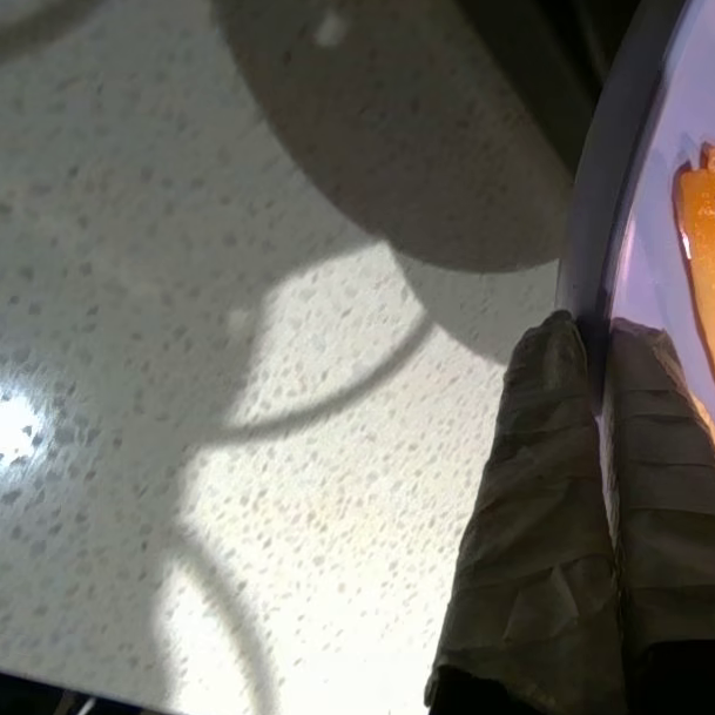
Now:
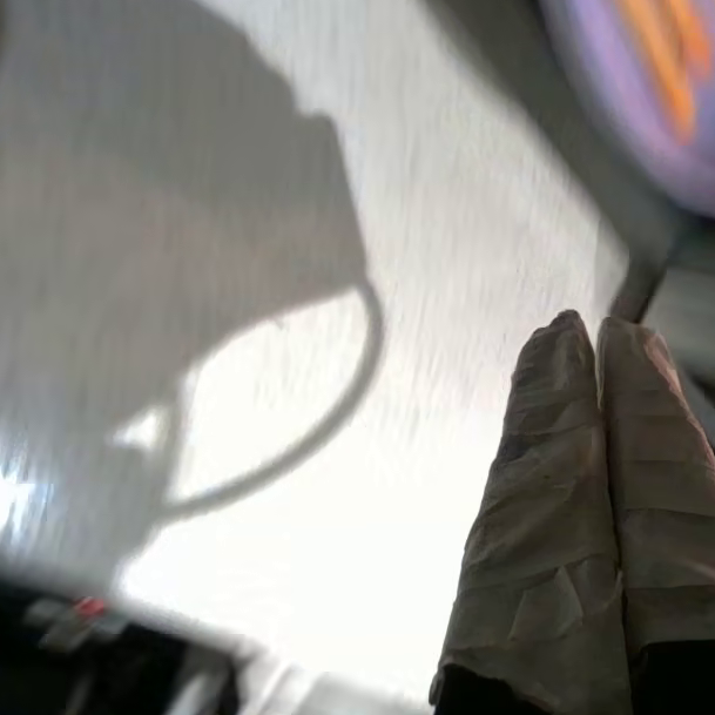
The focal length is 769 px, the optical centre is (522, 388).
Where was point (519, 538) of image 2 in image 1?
on the gripper
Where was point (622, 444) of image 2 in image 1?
on the gripper
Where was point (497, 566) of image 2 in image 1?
on the gripper
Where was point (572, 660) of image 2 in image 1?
on the gripper
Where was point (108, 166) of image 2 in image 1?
[203, 336]
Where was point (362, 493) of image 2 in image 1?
[402, 610]
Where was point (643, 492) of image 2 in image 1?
on the gripper
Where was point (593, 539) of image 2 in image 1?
on the gripper
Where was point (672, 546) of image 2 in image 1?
on the gripper
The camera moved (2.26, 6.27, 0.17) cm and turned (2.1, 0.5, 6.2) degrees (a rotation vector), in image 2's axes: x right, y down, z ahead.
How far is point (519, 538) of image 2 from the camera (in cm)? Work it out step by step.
Same point in image 1: it moves with the camera, so can't triangulate
Estimated depth ≈ 8.6 cm
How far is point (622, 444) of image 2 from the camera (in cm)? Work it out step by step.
Same point in image 1: it moves with the camera, so can't triangulate
Estimated depth ≈ 9.9 cm
